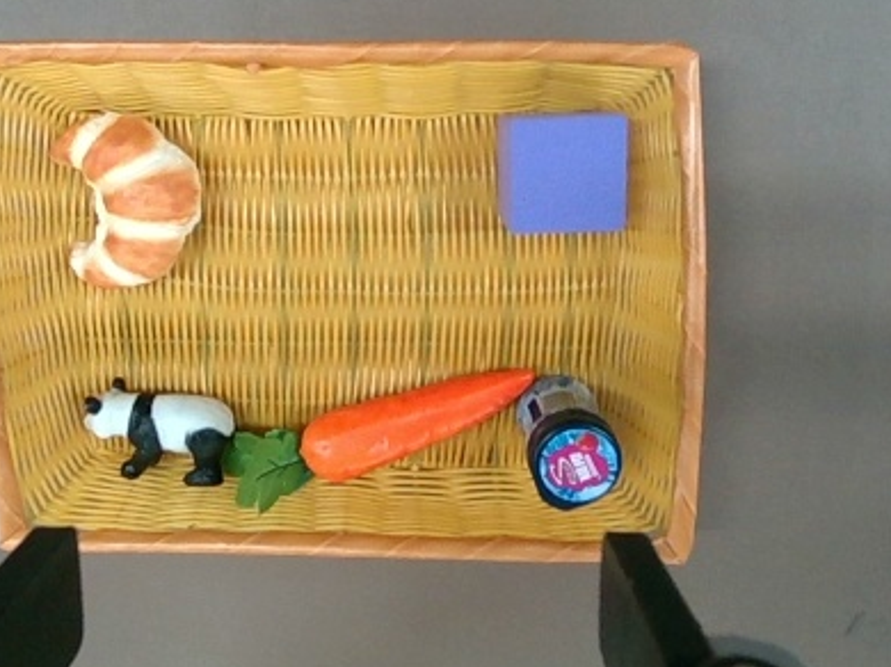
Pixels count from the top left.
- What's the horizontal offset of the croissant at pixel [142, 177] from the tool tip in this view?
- Left by 0.127 metres.
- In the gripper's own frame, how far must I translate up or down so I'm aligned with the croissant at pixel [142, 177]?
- Up by 0.074 metres.
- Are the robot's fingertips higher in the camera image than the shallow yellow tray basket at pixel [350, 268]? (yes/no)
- No.
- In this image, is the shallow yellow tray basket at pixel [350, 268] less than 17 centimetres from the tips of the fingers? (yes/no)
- No.
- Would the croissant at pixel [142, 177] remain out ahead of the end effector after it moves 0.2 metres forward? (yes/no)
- Yes.
